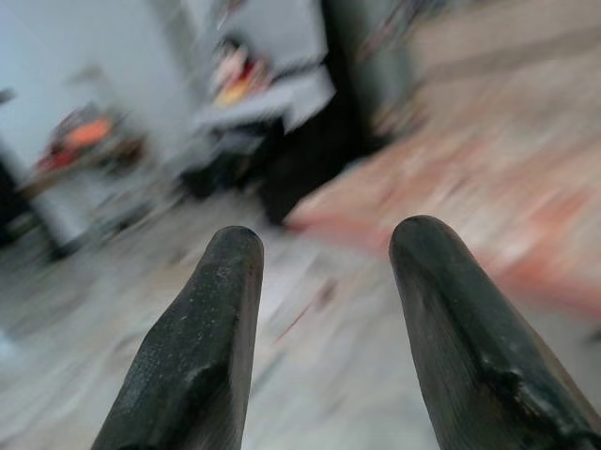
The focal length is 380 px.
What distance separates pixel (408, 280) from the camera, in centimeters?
~9.5 centimeters

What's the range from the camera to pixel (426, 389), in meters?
~0.087 meters

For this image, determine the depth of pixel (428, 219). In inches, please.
~3.8 inches

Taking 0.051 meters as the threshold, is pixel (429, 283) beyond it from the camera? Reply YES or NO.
YES

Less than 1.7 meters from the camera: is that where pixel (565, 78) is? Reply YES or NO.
YES

